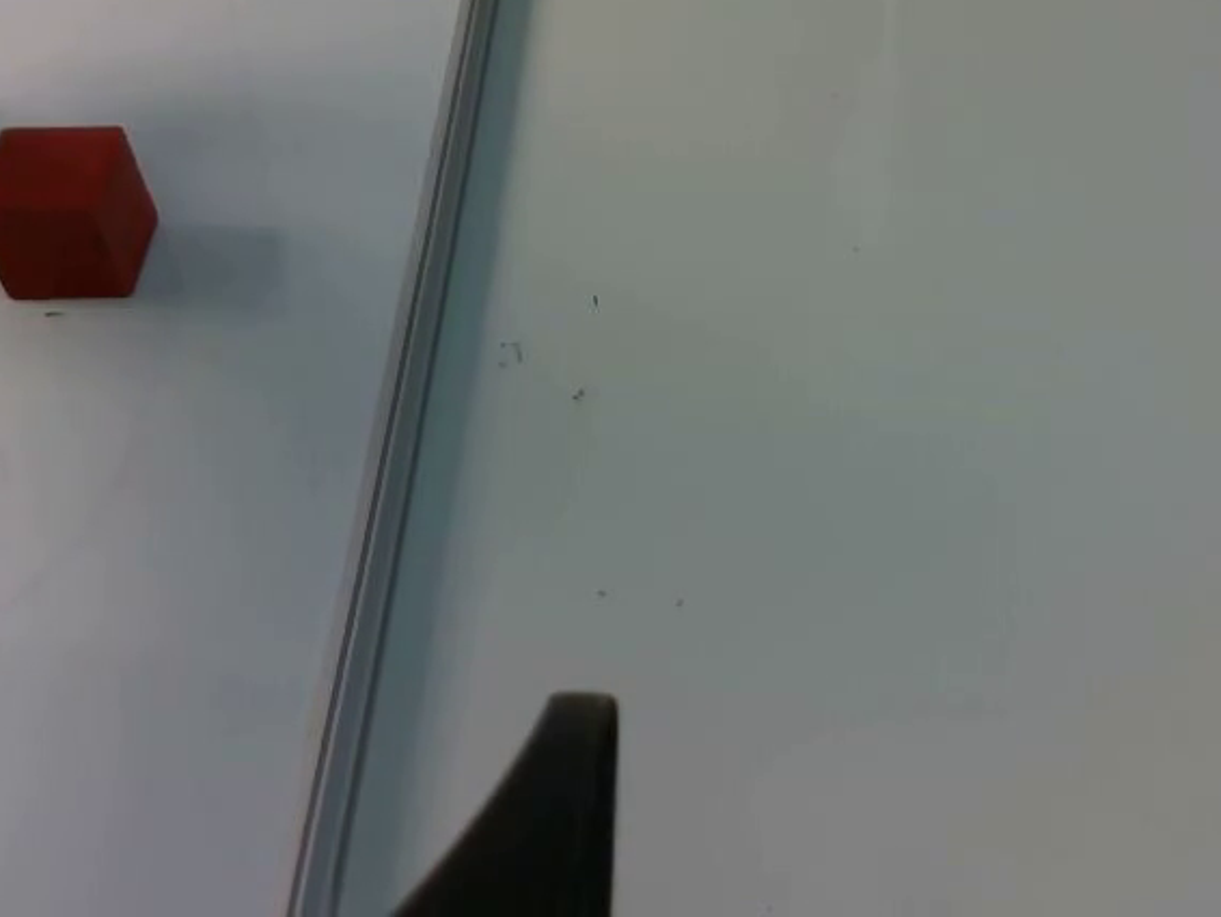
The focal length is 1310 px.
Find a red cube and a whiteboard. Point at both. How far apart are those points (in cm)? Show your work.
Red cube: at (70, 216), depth ≈ 51.4 cm
Whiteboard: at (180, 436), depth ≈ 50.3 cm
Offset across the image ≈ 9.7 cm
Depth offset = 51.4 - 50.3 = 1.1 cm
Straight-line distance = √(offset across the image² + depth offset²) = √(9.7² + 1.1²) = 9.8 cm
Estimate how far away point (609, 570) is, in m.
0.467
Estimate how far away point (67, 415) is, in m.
0.511
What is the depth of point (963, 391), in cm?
51.8
